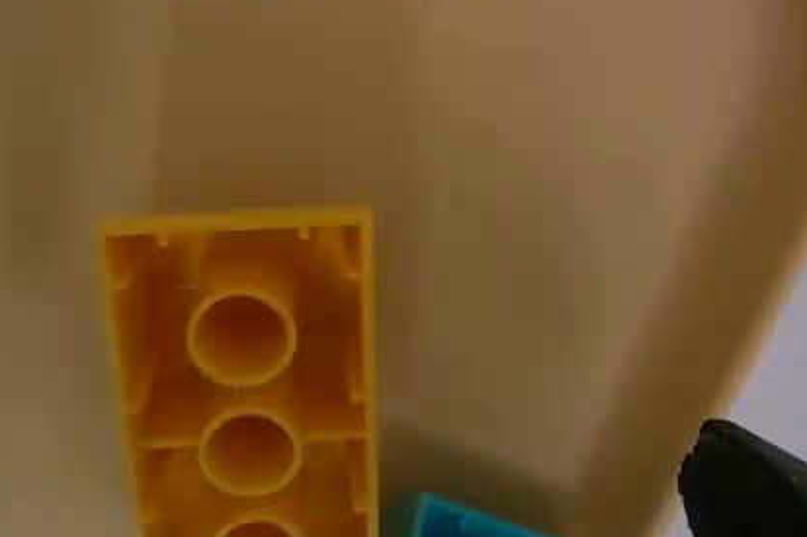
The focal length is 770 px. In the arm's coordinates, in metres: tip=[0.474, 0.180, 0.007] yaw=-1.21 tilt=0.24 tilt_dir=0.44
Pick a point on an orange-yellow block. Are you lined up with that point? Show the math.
Orange-yellow block: at (254, 379)
Where the gripper would land: (314, 449)
Offset right in the image ≈ -0.007 m
Offset up in the image ≈ 0.010 m
Image right, in the arm's axes = (cos(yaw), sin(yaw)) = (cos(-1.21), sin(-1.21)) = (0.353, -0.936)
Image up, in the arm's axes = (-sin(yaw), cos(yaw)) = (0.936, 0.353)
Move = offset right * image right + offset up * image up = -0.007 * (0.353, -0.936) + 0.010 * (0.936, 0.353) = (0.007, 0.010) m
Goal = tip + move = (0.474, 0.180) + (0.007, 0.010) = (0.481, 0.190) m
Distance to move = sqrt(0.007^2 + 0.010^2) = 0.012 m
Lined up (within 0.02 m)? 0.012 < 0.02, so yes
